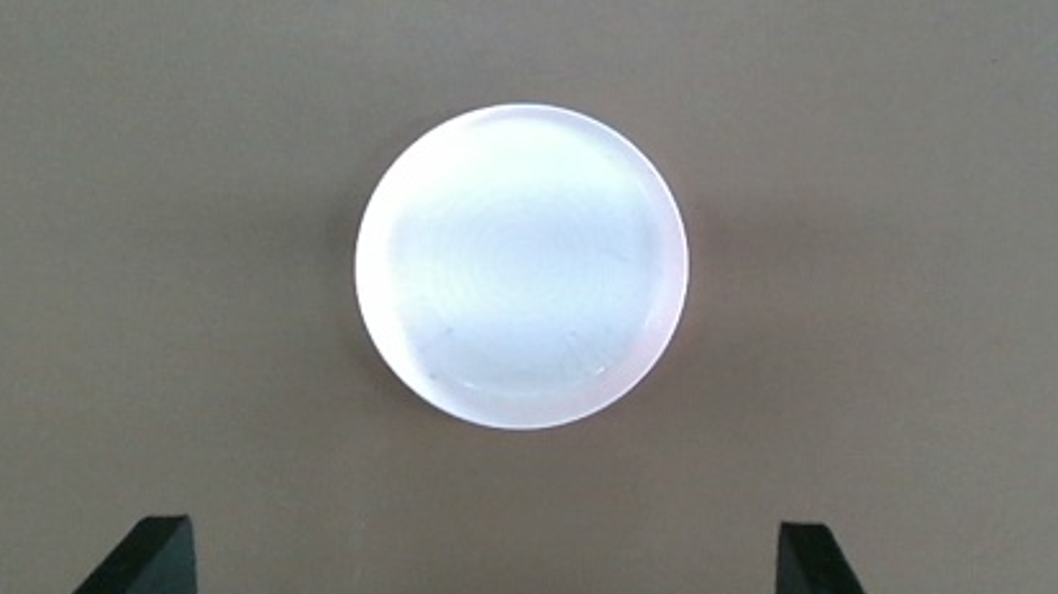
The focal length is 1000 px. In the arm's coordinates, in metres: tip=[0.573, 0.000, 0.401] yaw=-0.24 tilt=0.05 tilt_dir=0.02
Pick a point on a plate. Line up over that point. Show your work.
Plate: at (518, 239)
Where the gripper would land: (502, 220)
Offset right in the image ≈ 0.009 m
Offset up in the image ≈ -0.011 m
Image right, in the arm's axes = (cos(yaw), sin(yaw)) = (cos(-0.24), sin(-0.24)) = (0.971, -0.238)
Image up, in the arm's axes = (-sin(yaw), cos(yaw)) = (0.238, 0.971)
Move = offset right · image right + offset up · image up = 0.009 · (0.971, -0.238) + (-0.011) · (0.238, 0.971) = (0.006, -0.013) m
New position = tip + move = (0.573, 0.000) + (0.006, -0.013) = (0.579, -0.013) m
Distance to move = √(0.006² + (-0.013)²) = 0.014 m
Lined up already (within 0.02 m)? 0.014 < 0.02, so yes
